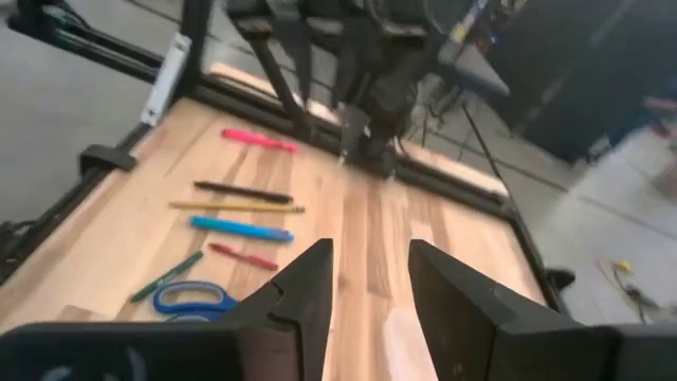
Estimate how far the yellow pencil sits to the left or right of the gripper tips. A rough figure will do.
13 centimetres left.
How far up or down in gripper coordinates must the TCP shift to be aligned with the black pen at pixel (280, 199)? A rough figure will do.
14 centimetres down.
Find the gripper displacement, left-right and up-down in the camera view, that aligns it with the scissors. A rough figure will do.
16 centimetres left / 18 centimetres down.
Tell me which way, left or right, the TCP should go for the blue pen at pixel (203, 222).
Left.
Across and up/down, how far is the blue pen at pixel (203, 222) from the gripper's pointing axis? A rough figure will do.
18 centimetres left / 13 centimetres down.
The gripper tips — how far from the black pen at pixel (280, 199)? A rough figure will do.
About 43 centimetres.
